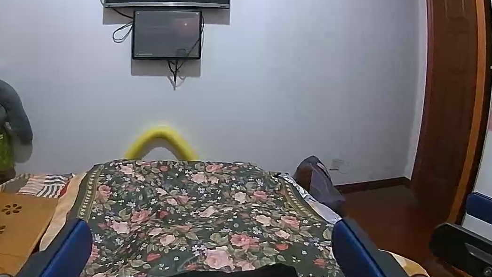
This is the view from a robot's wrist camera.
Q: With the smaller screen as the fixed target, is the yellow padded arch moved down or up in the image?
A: Up.
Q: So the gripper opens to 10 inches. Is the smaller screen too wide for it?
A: Yes.
